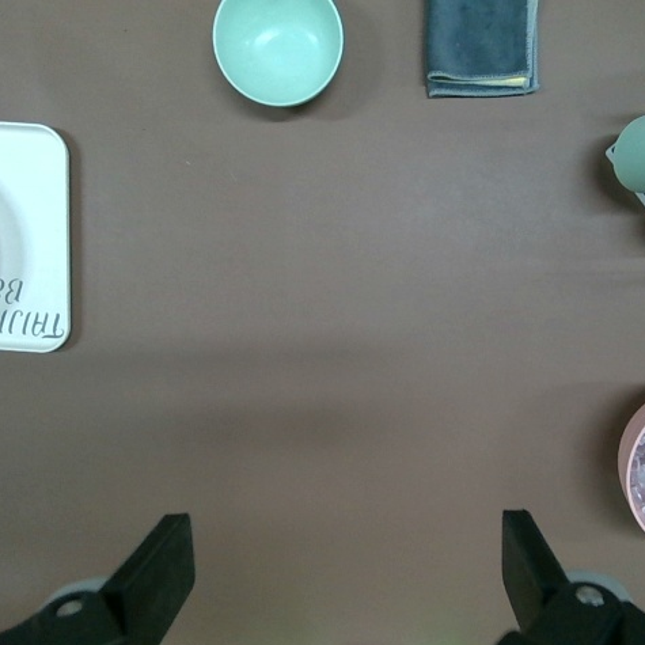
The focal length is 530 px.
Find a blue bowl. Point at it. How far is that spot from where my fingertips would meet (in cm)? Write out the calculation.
Where the fingertips would meet: at (348, 519), depth ≈ 16.4 cm
Blue bowl: at (279, 48), depth ≈ 58.2 cm
Ahead = object depth - fingertip depth = 58.2 - 16.4 = 41.8 cm
Right of the fingertips ≈ -10.6 cm
Down from the fingertips ≈ -37.2 cm
Total distance = √(ahead² + right² + down²) = √(41.8² + (-10.6)² + (-37.2)²) = 57.0 cm
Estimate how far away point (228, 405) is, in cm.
64.1
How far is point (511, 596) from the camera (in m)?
0.140
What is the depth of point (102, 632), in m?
0.094
